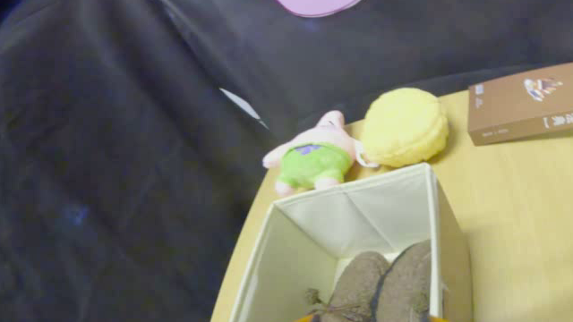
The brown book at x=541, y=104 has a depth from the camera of 332 millimeters.
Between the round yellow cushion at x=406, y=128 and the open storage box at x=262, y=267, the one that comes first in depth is the open storage box.
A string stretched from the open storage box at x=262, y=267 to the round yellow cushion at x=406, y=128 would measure 321 millimeters.
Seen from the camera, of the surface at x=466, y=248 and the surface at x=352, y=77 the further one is the surface at x=352, y=77.
